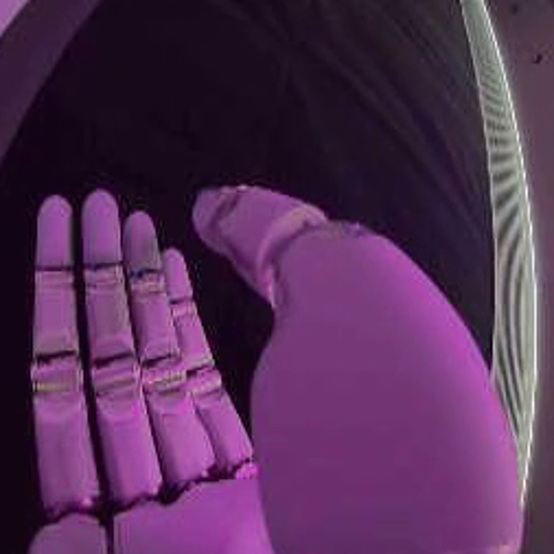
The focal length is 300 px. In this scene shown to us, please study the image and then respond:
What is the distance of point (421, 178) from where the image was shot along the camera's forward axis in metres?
1.119

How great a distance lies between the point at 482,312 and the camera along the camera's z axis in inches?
54.13

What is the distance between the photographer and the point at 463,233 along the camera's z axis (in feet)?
4.291

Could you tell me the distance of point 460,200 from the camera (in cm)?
132.9

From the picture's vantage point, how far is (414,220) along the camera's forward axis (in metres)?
1.062

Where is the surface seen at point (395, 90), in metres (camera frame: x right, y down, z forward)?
(0.489, -0.619, 1.086)

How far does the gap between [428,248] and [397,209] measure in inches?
8.88

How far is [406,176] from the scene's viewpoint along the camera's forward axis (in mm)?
1054

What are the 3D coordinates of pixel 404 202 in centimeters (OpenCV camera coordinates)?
(47.0, -22.5, 103.0)

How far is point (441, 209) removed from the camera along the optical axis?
3.920ft

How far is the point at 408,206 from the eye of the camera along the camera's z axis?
3.425 ft

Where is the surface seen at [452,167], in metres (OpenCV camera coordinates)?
(0.879, -0.450, 1.309)

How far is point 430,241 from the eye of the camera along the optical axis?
3.660 ft
